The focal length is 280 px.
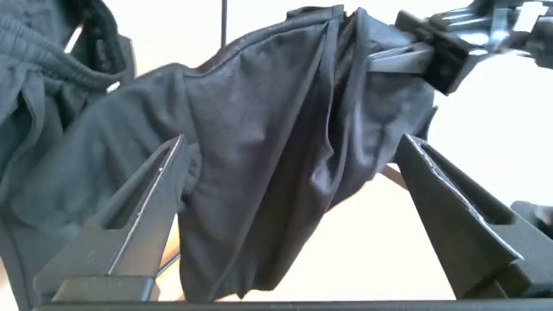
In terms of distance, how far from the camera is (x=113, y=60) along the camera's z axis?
43.3 cm

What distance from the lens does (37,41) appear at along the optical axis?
0.272m

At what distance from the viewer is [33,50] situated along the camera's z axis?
0.893 ft

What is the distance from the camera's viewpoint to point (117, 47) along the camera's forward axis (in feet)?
1.413

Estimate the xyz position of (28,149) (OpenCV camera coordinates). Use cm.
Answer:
(-23.2, -0.5, 26.3)

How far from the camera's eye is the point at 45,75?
0.305m

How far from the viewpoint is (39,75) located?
295mm

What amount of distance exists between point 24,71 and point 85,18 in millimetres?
197

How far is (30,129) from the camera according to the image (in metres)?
0.269

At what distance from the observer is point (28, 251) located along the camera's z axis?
272 millimetres

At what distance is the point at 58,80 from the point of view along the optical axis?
0.320 meters

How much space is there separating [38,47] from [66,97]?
7.3 cm

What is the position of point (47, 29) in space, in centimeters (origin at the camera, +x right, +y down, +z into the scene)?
(-29.5, -16.4, 36.4)

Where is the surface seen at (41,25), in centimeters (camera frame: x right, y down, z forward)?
(-29.3, -16.5, 35.4)
